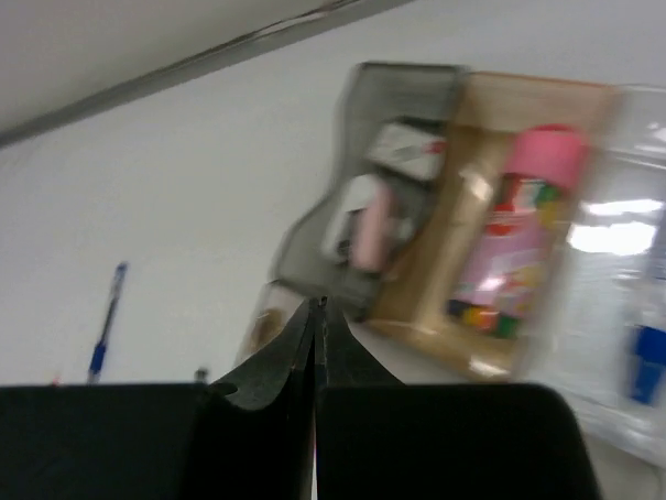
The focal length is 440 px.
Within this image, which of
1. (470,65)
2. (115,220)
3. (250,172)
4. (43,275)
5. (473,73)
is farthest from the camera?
(43,275)

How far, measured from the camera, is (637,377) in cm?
22.9

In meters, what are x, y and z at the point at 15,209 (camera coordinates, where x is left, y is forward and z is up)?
(0.446, 0.609, 0.057)

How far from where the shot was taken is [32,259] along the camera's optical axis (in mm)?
558

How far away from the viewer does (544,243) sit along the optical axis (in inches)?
9.12

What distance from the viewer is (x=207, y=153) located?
440mm

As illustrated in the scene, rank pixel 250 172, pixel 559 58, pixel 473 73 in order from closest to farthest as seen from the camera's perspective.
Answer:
pixel 473 73, pixel 559 58, pixel 250 172

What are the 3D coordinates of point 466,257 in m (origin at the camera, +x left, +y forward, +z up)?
(-0.078, 0.255, -0.004)

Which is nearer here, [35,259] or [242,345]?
[242,345]

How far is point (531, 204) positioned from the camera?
9.36 inches

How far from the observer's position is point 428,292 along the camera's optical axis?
29.7 cm

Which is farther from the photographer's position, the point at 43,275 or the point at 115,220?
the point at 43,275

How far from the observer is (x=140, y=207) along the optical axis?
1.553 feet

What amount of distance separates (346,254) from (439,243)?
6.5 centimetres

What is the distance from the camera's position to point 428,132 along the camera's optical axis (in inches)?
11.60

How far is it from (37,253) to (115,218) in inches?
5.98

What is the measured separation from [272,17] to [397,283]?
1.002ft

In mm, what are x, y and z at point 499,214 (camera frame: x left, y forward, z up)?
(-94, 246, 20)

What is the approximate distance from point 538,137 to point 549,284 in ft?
0.289

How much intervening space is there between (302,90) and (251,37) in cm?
10.9

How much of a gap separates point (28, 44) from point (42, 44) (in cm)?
1.7

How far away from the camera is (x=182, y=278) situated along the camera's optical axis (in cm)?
41.7

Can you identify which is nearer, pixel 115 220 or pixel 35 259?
pixel 115 220
